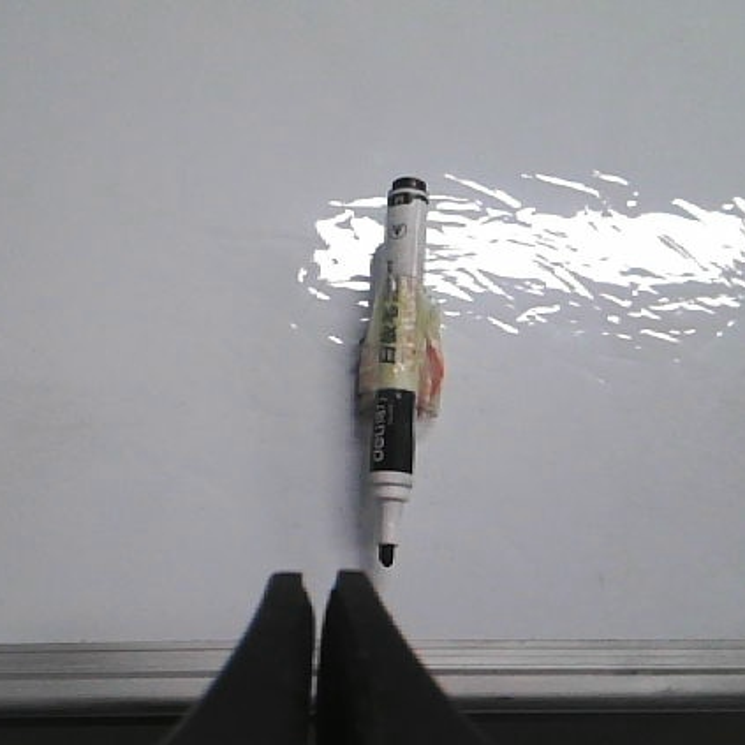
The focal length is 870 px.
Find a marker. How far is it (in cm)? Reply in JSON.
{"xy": [393, 330], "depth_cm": 29.3}
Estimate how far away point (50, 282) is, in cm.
31.9
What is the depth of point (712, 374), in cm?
32.6
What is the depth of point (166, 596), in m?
0.285
